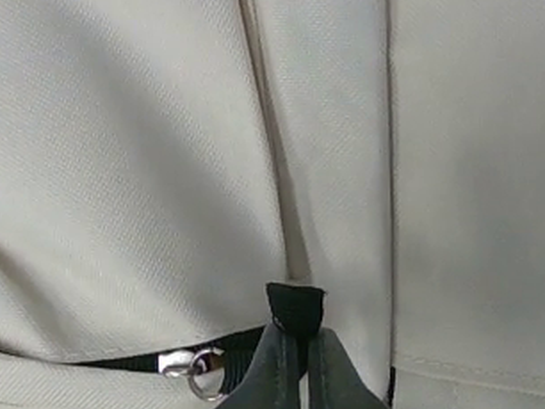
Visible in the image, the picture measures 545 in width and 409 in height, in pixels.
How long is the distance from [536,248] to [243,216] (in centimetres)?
7.7

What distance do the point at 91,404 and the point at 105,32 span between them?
112 mm

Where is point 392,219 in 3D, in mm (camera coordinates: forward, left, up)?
(186, -32, -4)

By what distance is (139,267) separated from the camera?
19.3 cm

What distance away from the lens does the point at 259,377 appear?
0.11 m

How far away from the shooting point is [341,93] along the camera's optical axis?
18.5cm

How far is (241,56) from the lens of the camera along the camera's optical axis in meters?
0.19

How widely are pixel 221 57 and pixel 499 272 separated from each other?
9.3 cm

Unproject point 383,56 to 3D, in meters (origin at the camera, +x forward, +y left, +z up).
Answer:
(0.184, -0.029, 0.039)

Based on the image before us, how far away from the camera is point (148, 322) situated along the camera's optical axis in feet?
0.65

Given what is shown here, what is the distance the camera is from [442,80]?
18.0 cm

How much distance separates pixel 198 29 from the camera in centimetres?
19.2

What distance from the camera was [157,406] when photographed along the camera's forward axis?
0.21 m

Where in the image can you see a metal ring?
(205, 377)
